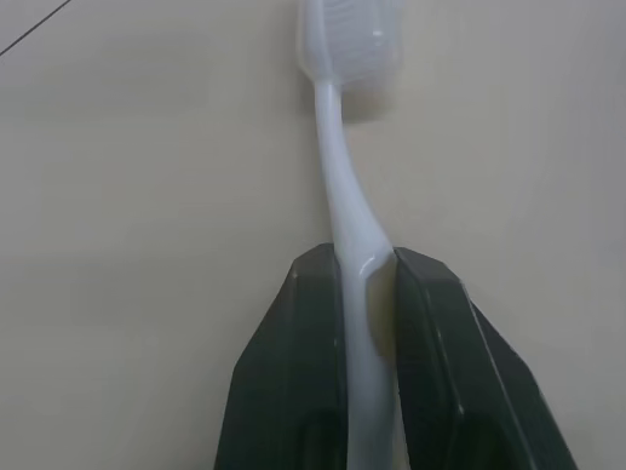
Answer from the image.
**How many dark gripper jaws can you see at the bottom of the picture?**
Two jaws

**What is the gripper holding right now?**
A white toothbrush

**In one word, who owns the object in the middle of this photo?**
Unknown

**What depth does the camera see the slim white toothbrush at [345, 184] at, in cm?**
9.8 centimeters

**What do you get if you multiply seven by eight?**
Seven times eight is fifty-six.

